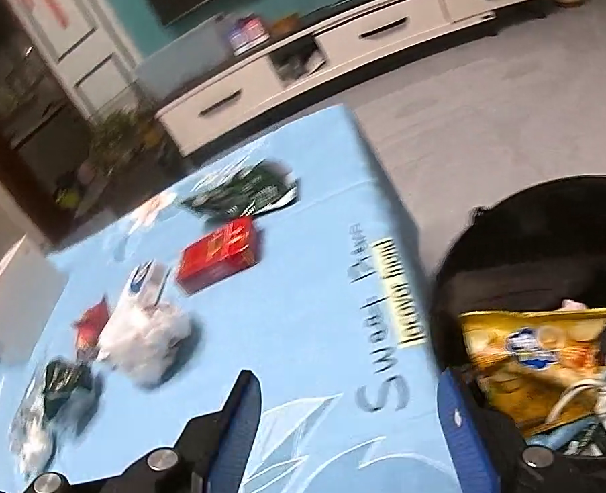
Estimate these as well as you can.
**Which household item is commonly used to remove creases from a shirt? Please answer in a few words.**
A clothes iron.

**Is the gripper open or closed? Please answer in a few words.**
The gripper is open.

**Judging from the image, how far is the yellow snack bag at 533,351 from the spot at 27,232, in centimeters? No need to be exact. Digits only.**
325

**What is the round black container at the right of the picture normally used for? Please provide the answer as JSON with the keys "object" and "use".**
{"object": "round black container", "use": "holding rubbish"}

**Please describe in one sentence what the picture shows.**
A gripper is positioned above a table with a light blue cover, on which wrappers, a red box and crumpled white material are scattered, beside a black bin containing a yellow snack bag.

